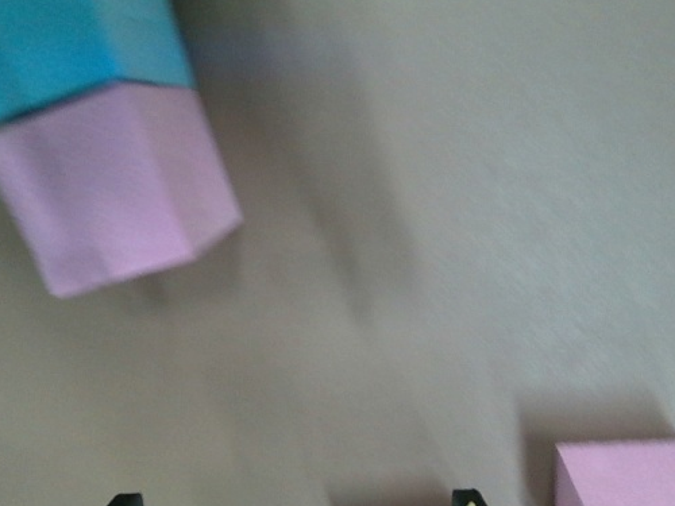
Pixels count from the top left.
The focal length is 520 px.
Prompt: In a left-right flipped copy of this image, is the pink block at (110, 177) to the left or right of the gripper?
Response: right

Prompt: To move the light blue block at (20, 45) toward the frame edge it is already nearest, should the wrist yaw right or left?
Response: right

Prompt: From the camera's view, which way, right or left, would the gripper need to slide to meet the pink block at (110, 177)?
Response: left

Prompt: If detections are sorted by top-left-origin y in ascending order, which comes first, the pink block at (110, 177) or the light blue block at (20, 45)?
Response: the light blue block

